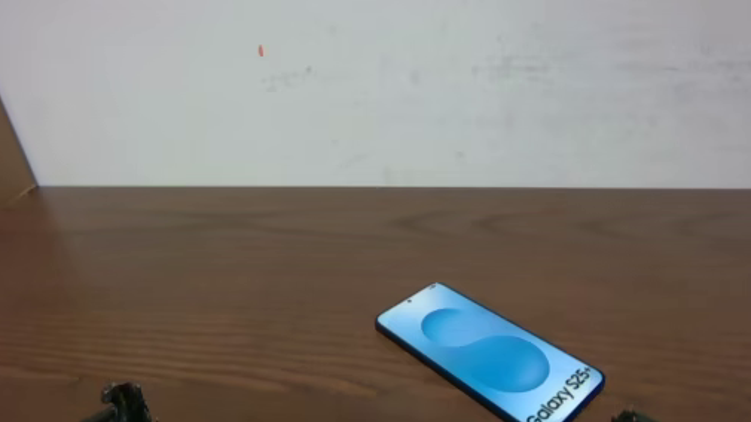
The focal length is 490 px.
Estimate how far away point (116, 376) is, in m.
0.34
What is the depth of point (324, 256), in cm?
48.0
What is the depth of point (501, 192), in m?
0.59
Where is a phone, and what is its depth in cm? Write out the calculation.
Pixel: (510, 369)
Endpoints: (391, 308), (577, 411)
Size in the image = sqrt((577 - 391)^2 + (411 - 308)^2) = 213 px
Real size ≈ 15.6 cm
Depth = focal length * real size / size in the image = 490 * 15.6 / 213 = 35.9 cm
